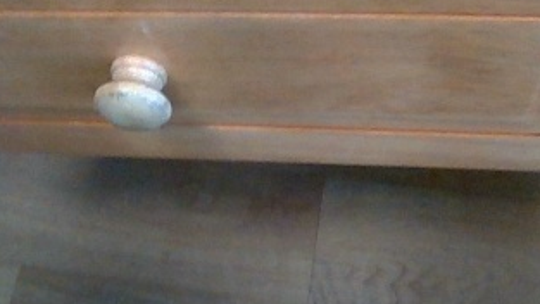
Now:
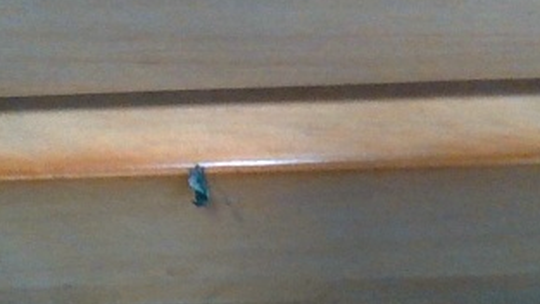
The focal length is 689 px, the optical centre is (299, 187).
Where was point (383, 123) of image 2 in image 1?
out of view
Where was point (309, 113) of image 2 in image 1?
out of view
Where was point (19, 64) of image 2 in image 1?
out of view
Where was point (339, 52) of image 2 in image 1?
out of view
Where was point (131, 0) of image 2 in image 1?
out of view
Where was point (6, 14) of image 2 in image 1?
out of view
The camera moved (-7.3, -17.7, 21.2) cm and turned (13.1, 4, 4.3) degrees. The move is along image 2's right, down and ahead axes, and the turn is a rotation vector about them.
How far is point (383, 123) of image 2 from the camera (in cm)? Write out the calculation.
Match in image 1: out of view, so can't triangulate
Estimated depth: about 6.6 cm
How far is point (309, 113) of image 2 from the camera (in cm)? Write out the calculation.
Match in image 1: out of view, so can't triangulate
Estimated depth: about 6.6 cm
